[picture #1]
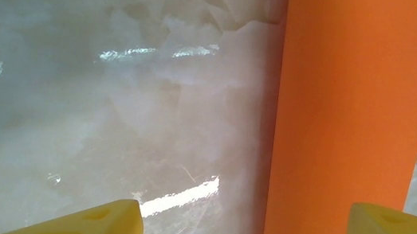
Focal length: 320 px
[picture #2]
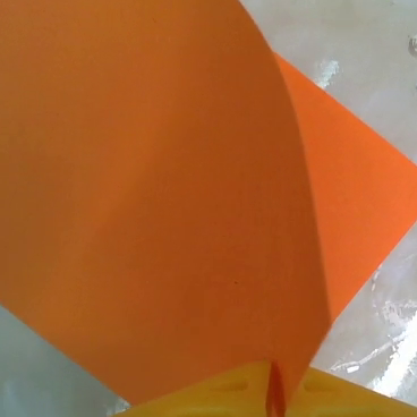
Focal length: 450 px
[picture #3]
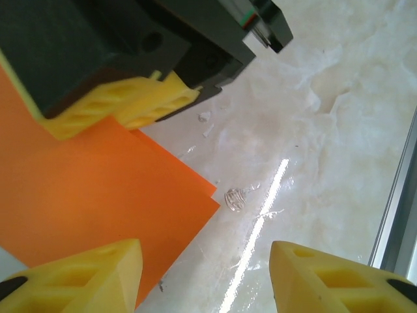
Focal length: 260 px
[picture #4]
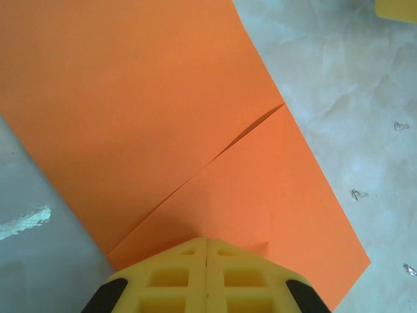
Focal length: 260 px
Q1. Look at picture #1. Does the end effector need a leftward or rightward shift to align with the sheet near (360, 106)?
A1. Right

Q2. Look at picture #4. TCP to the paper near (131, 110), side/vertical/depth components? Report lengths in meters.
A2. Left: 0.026 m, up: 0.048 m, forward: 0.017 m

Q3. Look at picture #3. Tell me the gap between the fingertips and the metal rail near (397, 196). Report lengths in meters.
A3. 0.172 m

